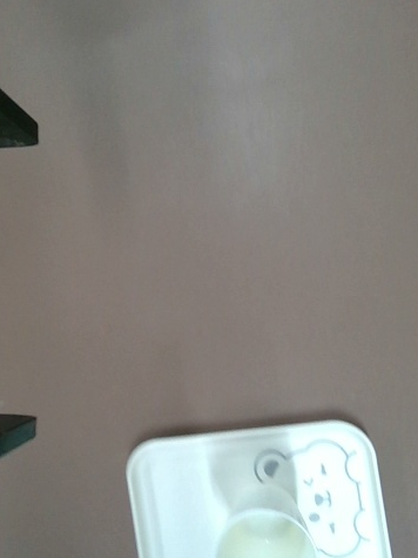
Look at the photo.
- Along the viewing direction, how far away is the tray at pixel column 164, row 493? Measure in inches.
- 16.1 inches
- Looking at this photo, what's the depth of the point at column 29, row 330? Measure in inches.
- 17.3 inches
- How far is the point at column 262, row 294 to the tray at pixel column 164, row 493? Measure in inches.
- 8.1 inches
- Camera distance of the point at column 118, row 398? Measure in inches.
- 16.7 inches
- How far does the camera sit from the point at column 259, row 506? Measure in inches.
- 14.4 inches
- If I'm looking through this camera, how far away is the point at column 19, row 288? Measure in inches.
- 17.5 inches
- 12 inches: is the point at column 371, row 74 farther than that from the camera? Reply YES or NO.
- YES
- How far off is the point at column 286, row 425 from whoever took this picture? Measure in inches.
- 15.9 inches
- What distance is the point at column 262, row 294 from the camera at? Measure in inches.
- 16.4 inches
